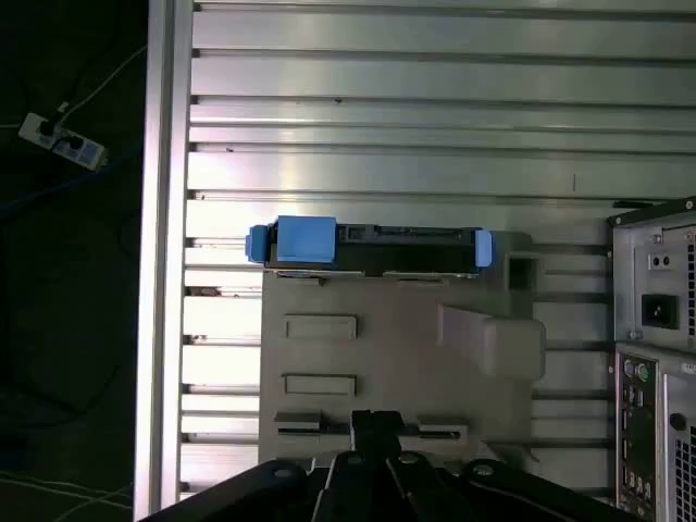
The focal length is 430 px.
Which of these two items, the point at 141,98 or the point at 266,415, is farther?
the point at 141,98

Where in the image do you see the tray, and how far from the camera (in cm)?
(381, 348), 34.1 cm

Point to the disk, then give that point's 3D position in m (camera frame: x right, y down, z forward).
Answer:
[370,241], at (0.011, -0.011, 0.199)

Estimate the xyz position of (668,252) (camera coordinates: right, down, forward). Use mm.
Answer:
(232, -9, 307)

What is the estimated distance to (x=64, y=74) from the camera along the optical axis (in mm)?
1180

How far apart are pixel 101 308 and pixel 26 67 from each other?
2.291 ft

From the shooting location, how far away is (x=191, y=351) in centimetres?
35.0

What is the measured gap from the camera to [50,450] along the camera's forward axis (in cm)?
115.4

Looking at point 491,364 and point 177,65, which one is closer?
point 491,364

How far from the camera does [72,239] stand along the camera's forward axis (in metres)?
1.163

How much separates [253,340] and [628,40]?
400mm

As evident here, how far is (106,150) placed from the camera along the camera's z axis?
1.171 metres

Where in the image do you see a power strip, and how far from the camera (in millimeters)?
(66, 140), 1154 millimeters

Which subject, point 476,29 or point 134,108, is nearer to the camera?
point 476,29

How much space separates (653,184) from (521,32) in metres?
0.168

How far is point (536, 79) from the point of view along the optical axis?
0.357 m

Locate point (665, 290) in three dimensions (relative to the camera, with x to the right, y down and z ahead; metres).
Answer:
(0.232, 0.018, 0.309)

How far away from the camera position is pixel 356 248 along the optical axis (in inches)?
7.80

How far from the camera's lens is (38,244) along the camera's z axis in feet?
3.804

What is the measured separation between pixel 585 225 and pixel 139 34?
1287mm
